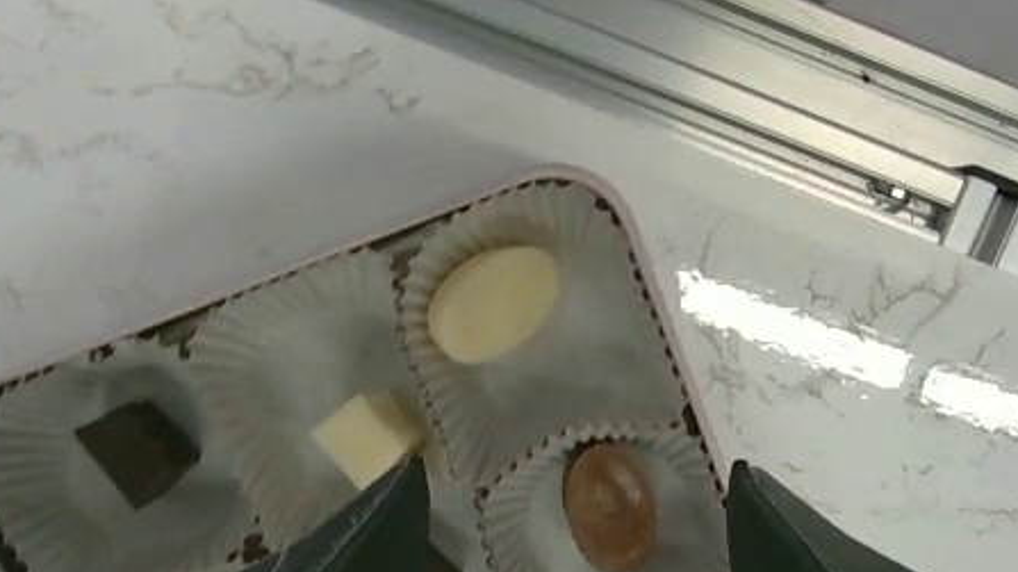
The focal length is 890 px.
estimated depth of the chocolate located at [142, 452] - 23.4 centimetres
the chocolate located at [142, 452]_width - 2.0 centimetres
